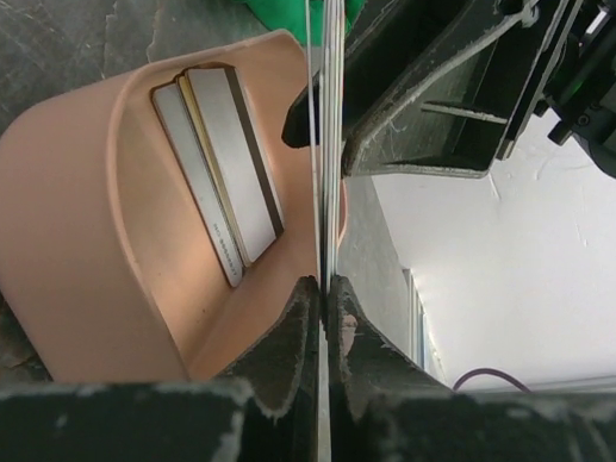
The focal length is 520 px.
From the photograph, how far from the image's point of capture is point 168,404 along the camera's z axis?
0.109ft

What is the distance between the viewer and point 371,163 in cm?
16.1

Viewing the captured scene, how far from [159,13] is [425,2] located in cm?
11.1

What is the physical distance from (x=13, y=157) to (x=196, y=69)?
4.56 inches

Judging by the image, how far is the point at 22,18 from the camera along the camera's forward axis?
0.15 m

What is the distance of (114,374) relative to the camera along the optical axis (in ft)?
0.39

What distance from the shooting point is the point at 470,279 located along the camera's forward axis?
71.7cm

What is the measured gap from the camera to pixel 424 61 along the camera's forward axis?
15.9 centimetres

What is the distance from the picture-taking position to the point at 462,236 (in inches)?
26.49

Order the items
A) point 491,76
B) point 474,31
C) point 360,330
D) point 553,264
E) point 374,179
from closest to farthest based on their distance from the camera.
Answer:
1. point 360,330
2. point 474,31
3. point 491,76
4. point 374,179
5. point 553,264

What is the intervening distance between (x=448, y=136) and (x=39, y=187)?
14.3 cm

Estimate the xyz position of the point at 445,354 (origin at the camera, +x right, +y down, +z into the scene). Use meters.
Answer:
(0.220, 0.197, 0.816)

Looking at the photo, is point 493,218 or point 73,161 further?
point 493,218

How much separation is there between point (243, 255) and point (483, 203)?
1.580 ft

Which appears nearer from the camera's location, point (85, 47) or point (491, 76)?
point (85, 47)

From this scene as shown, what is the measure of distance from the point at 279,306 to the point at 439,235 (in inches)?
19.88

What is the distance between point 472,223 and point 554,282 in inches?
6.19

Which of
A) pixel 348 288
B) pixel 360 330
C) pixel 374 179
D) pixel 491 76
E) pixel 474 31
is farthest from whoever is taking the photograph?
pixel 374 179

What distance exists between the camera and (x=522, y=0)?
0.539 ft

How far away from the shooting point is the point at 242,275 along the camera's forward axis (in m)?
0.23

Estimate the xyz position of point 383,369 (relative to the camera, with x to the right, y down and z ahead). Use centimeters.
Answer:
(1.2, 2.2, 8.1)

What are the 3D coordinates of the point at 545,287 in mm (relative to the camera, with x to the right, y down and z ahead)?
(332, 79, 704)

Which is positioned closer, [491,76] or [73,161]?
[73,161]
